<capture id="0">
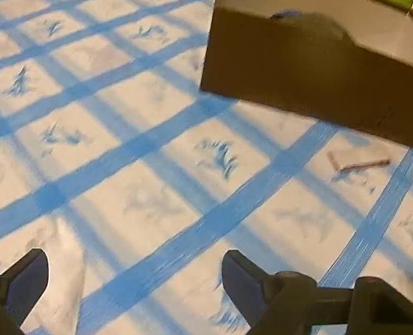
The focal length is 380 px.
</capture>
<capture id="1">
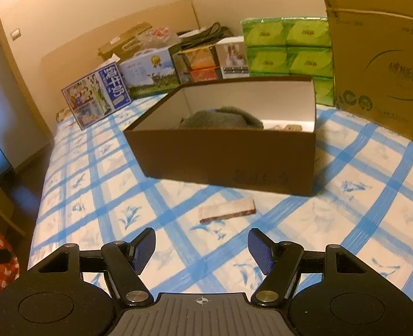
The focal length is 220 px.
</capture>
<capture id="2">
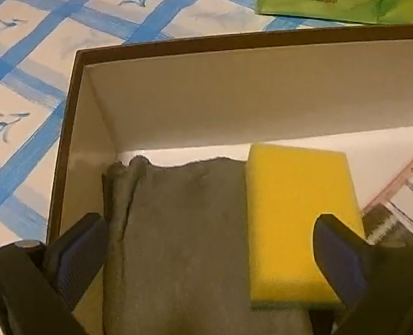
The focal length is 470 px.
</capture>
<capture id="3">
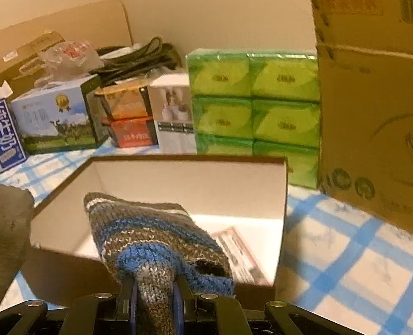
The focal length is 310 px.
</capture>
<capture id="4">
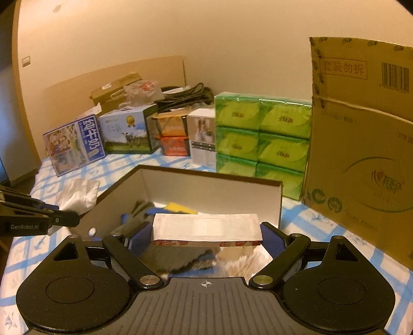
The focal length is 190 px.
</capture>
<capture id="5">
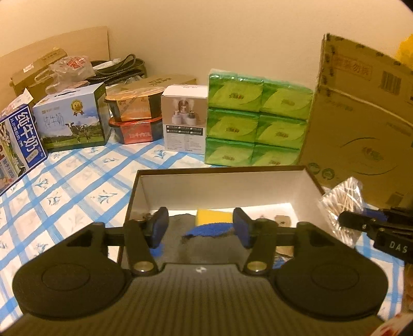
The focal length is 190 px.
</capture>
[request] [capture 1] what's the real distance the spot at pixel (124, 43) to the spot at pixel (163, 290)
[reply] The distance is about 1536 mm.
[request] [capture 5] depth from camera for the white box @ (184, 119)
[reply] The depth is 526 mm.
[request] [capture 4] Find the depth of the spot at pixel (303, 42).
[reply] That's 692 mm.
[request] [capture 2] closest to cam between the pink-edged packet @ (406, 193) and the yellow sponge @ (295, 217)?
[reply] Closer: the yellow sponge
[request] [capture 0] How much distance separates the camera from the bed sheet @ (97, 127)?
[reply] The depth is 391 mm.
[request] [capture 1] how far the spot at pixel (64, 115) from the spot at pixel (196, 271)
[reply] Around 1538 mm, point to point.
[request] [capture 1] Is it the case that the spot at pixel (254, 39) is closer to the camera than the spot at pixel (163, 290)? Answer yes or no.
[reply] No
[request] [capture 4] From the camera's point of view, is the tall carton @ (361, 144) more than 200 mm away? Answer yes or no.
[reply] Yes
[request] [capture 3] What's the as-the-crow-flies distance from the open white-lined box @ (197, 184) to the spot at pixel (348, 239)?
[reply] ~257 mm
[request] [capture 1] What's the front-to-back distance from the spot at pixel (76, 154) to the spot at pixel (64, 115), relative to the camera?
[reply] Estimated 628 mm.
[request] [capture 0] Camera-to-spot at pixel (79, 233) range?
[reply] The camera is 305 mm from the spot at pixel (79, 233).
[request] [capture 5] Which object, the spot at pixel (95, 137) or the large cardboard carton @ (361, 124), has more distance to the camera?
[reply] Looks like the spot at pixel (95, 137).
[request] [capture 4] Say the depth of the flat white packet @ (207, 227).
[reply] About 131 mm.
